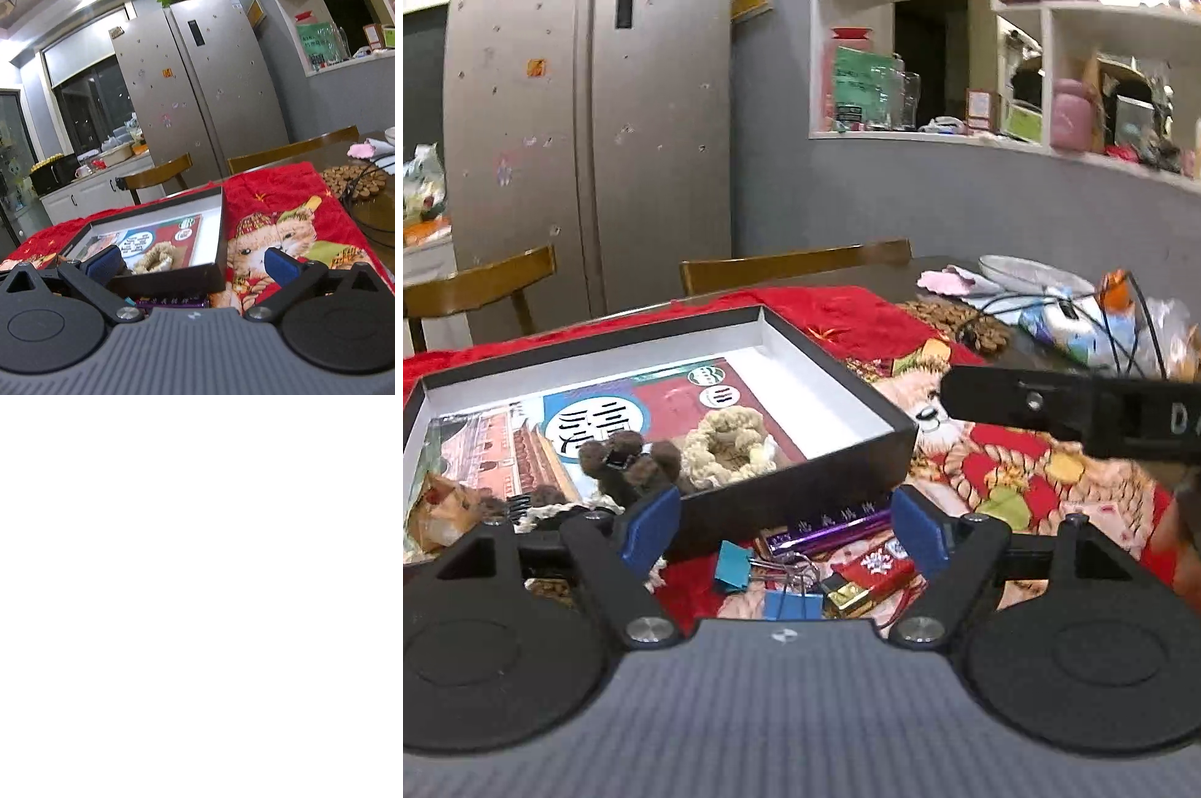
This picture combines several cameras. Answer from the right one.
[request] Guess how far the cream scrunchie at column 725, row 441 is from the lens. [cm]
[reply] It's about 27.5 cm away.
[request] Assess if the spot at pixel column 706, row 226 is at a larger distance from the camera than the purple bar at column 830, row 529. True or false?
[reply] True
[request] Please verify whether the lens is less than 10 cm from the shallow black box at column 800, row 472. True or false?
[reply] False
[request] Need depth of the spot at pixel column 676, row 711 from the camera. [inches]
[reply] 1.7 in, roughly.
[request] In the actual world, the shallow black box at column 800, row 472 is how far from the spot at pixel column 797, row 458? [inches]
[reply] About 2.3 in.
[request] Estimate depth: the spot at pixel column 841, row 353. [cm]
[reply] Somewhere near 41.3 cm.
